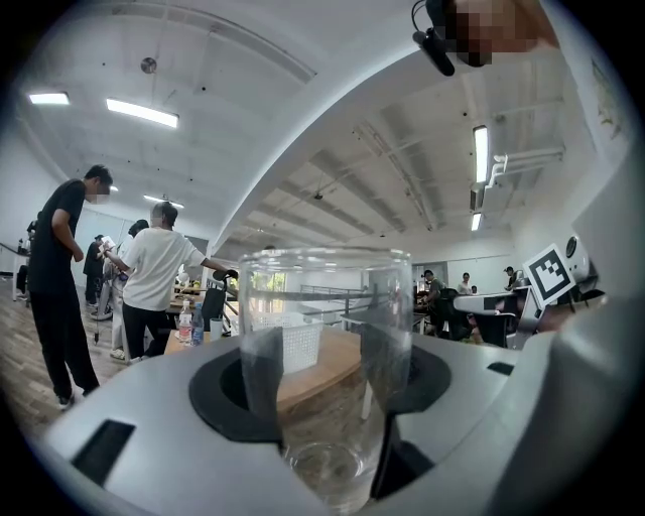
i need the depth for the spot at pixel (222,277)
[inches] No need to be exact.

about 50 in

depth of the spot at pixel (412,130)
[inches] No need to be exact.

about 72 in

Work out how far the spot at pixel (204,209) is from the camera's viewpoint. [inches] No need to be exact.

about 182 in

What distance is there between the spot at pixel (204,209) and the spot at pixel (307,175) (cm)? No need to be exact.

about 408 cm

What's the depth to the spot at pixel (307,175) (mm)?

about 3558 mm

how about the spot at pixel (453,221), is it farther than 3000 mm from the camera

yes

